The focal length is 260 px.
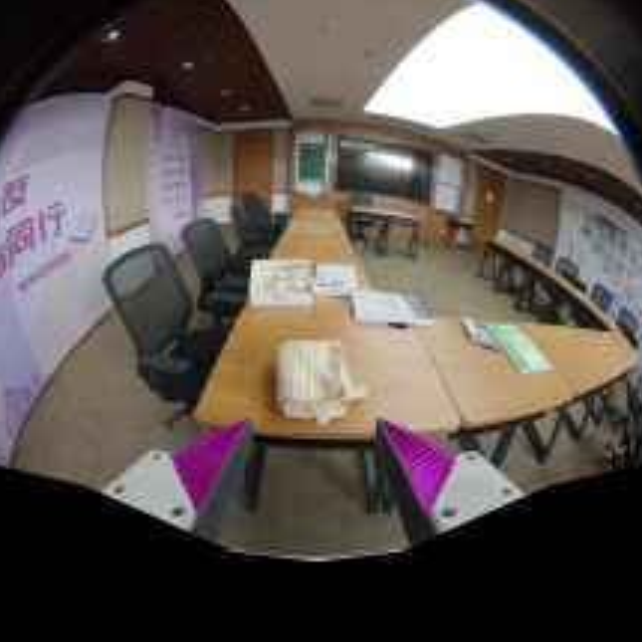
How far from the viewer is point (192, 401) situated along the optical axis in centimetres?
92.2

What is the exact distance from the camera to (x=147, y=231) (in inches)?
96.17

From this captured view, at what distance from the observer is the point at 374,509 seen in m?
0.893

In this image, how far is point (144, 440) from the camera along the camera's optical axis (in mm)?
1053

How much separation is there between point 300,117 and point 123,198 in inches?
164.48

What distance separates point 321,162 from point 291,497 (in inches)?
230.79

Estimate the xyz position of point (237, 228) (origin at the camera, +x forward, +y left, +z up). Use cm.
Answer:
(201.8, 69.6, 77.7)

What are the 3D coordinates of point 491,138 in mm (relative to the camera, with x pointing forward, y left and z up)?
(3025, -3145, 3360)

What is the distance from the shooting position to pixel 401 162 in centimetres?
492.4

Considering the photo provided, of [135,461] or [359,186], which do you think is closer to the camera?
[135,461]

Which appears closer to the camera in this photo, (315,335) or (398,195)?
(315,335)

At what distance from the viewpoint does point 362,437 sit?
1.578ft

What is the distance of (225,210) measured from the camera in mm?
5284

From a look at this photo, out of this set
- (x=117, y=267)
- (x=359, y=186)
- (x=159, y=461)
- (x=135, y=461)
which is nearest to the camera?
(x=159, y=461)

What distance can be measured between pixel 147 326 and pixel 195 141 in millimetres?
4285

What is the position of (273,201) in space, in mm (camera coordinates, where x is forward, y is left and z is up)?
(5485, 1083, 2738)

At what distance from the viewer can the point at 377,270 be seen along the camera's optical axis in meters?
3.651

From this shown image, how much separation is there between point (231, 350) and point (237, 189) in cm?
582.1

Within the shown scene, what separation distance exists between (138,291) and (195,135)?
4216 mm

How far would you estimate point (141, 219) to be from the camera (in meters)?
2.270

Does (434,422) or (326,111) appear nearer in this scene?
(434,422)

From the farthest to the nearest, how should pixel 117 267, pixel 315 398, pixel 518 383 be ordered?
pixel 117 267 → pixel 518 383 → pixel 315 398

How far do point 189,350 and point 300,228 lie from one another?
1.411 meters
